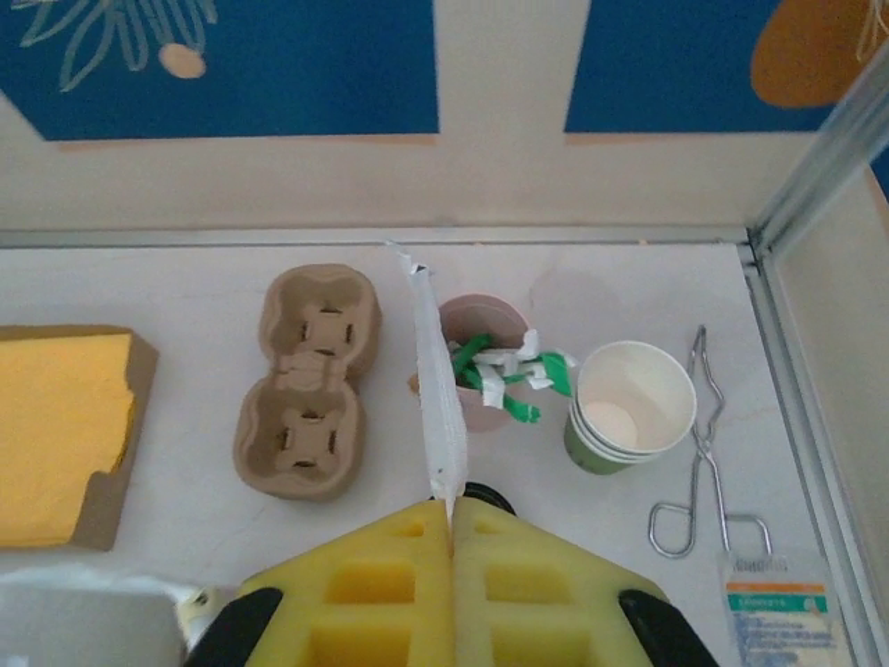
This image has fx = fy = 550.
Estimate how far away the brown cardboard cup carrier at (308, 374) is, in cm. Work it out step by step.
True span ≈ 21.7 cm
Edge pixels: (291, 498), (324, 264)
Apparent span = √((324 - 291)² + (498 - 264)²) = 236 px
Distance = focal length × true span / apparent span = 550 × 21.7 / 236 = 50.6 cm
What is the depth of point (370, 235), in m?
0.675
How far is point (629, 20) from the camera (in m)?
0.442
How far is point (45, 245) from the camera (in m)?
0.680
